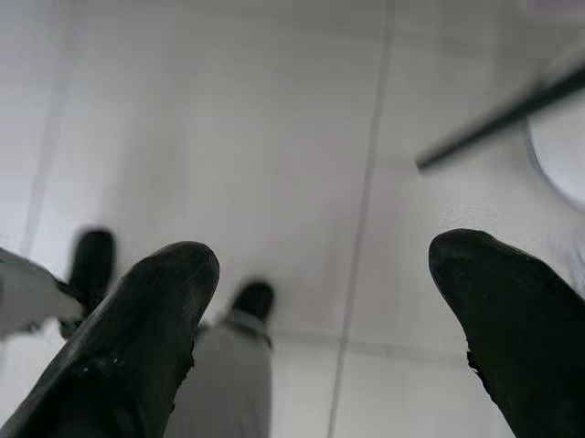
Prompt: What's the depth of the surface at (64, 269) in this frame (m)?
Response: Approx. 0.609 m

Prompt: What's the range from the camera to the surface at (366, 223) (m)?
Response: Approx. 0.641 m

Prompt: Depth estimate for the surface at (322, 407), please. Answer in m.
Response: Approx. 0.609 m

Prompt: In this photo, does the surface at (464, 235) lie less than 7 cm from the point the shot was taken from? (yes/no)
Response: No

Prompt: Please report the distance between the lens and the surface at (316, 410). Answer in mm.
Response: Approx. 608 mm

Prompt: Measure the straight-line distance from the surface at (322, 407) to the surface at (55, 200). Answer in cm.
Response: Approx. 56.2 cm

